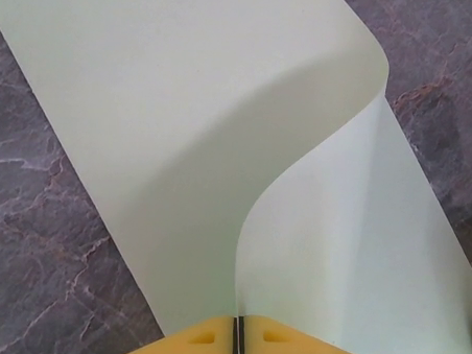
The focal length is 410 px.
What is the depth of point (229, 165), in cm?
11.7
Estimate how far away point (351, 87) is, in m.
0.130
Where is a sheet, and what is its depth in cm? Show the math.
Pixel: (218, 90)
Edges: (103, 221), (388, 68)
Span in the image = sqrt((388 - 103)**2 + (221 - 68)**2) = 323 px
Real span ~ 10.1 cm
Depth = focal length * real span / span in the image = 410 * 10.1 / 323 = 12.8 cm
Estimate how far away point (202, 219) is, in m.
0.114
